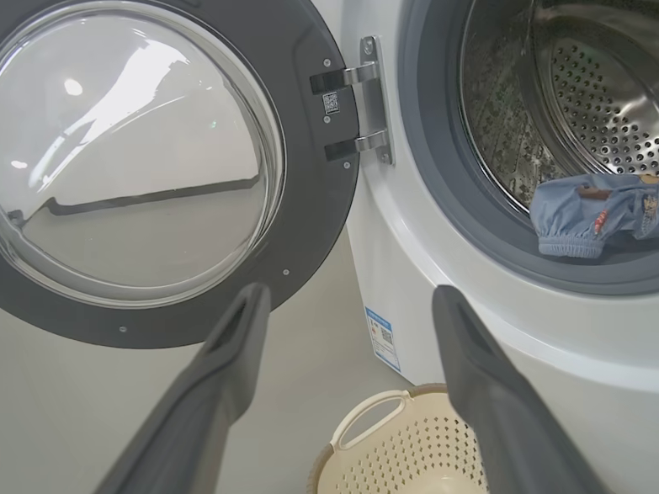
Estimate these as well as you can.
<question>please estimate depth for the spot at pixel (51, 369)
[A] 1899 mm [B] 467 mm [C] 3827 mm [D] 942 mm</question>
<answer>[D]</answer>
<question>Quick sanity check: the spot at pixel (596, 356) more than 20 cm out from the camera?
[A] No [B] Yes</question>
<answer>[B]</answer>
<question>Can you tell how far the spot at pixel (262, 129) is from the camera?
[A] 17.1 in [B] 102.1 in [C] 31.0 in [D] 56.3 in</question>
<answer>[A]</answer>
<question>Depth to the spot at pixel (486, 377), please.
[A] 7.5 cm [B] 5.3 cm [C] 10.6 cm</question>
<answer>[A]</answer>
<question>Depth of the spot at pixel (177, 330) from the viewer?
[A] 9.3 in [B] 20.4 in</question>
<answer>[B]</answer>
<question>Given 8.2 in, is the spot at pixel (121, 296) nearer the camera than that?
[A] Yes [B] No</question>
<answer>[B]</answer>
